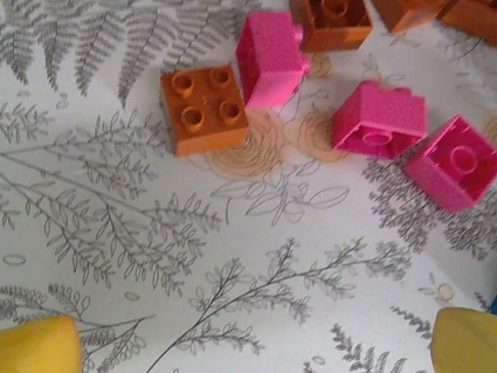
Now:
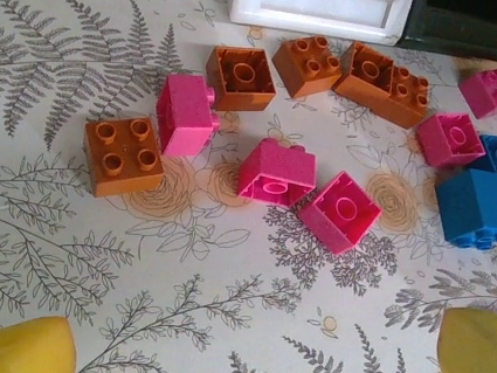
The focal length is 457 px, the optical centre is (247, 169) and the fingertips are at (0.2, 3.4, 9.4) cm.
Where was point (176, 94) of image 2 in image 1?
[258, 36]
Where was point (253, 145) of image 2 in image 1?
[349, 90]
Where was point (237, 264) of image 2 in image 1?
[336, 227]
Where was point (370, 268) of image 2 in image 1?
[490, 228]
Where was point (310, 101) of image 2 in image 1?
[411, 35]
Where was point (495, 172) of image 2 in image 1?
out of view
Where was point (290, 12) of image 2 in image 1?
out of view
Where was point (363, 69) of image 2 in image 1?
out of view
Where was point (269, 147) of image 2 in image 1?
[369, 91]
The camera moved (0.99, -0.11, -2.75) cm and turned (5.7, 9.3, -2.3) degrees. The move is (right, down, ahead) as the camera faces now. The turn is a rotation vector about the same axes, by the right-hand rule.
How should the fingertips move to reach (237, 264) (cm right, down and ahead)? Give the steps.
Match in image 1: (336, 227)
Lens distortion: small
With the camera's turn undone = (336, 227) rotated by (-5.7, -9.3, 2.3) degrees = (258, 275)
Shift in x = 258 - 237 = 21 px
Pixels from centre = 258 - 247 = 11 px
Depth = (focal length * move right - pixels from centre * move ahead) / shift = (457 * 0.99 - 11 * (-2.75)) / 21 = (452.43 - (-30.25)) / 21 = 482.68 / 21 = 23.0 cm
Right of the camera = (x - centre x) * depth / focal length = (237 - 247) * 23.0 / 457 = -0.5 cm
Down from the camera = (y - centre y) * depth / focal length = (264 - 169) * 23.0 / 457 = 4.8 cm
From the fingertips = (right, down, depth) - fingertips = (-0.5, 4.8, 23.0) - (0.2, 3.4, 9.4) = (-0.7, 1.4, 13.6) cm
Between the fingers? no
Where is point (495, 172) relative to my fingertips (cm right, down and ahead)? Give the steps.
Match in image 1: out of view, so can't triangulate
Estimated depth: about 29.9 cm
Right of the camera: about 16.4 cm
Down from the camera: about 0.2 cm
From the fingertips = (right, down, depth) - fingertips = (16.4, 0.2, 29.9) - (0.2, 3.4, 9.4) = (16.2, -3.2, 20.5) cm
Between the fingers? no
